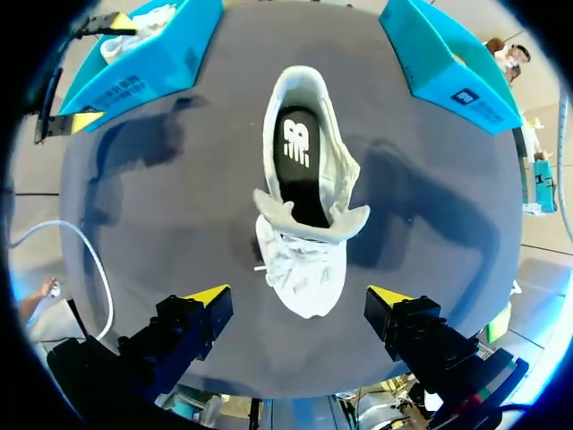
[request] Could you estimate how far the point at [274, 106] is from the camera?
A) 11 inches
B) 6 inches
C) 2 inches
D) 4 inches
[reply] B
[request] So how far away from us is the black insole at [295, 161] in this picture?
A) 29 inches
B) 54 inches
C) 16 inches
D) 9 inches
[reply] D
[request] depth from camera for the point at [305, 60]
A) 10 inches
B) 1 inch
C) 5 inches
D) 2 inches
[reply] A
[request] Tell me the distance from the camera to the point at [311, 353].
A) 5 inches
B) 7 inches
C) 11 inches
[reply] C
[request] From the point at [207, 173], how far is the black insole at [295, 161]? No need to be exact.
[reply] 5 inches.
[request] What distance is the point at [288, 292] from the camera at?
A) 13 inches
B) 8 inches
C) 5 inches
D) 20 inches
[reply] B
[request] What's the distance to the point at [207, 173] from the camera position?
A) 19 inches
B) 10 inches
C) 5 inches
[reply] B
